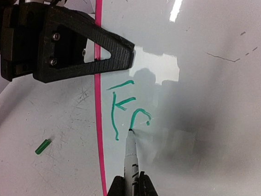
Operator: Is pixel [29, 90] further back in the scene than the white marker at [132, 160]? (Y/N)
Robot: Y
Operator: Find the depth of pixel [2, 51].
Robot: The distance between the lens and pixel [2, 51] is 0.101 m.
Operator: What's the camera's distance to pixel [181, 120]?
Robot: Pixel [181, 120] has a depth from the camera of 0.118 m.
